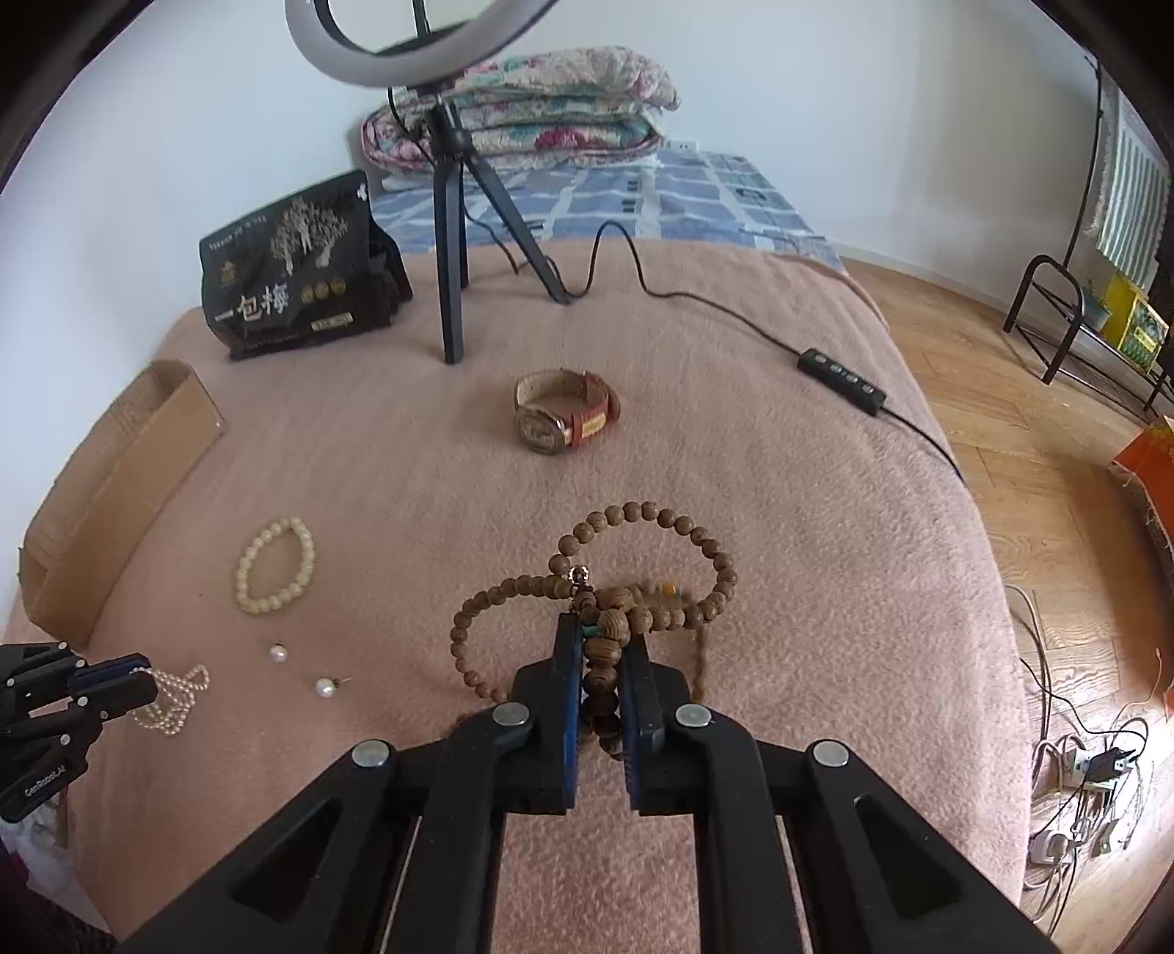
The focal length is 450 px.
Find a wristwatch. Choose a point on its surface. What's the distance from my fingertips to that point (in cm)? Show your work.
Where the fingertips would meet: at (594, 633), depth ≈ 12.9 cm
Wristwatch: at (563, 415), depth ≈ 26.0 cm
Ahead = object depth - fingertip depth = 26.0 - 12.9 = 13.1 cm
Right of the fingertips ≈ -1.7 cm
Down from the fingertips ≈ -9.1 cm
Straight-line distance = √(ahead² + right² + down²) = √(13.1² + (-1.7)² + (-9.1)²) = 16.0 cm
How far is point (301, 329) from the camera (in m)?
0.344
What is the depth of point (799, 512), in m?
0.215
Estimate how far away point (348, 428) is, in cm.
27.4
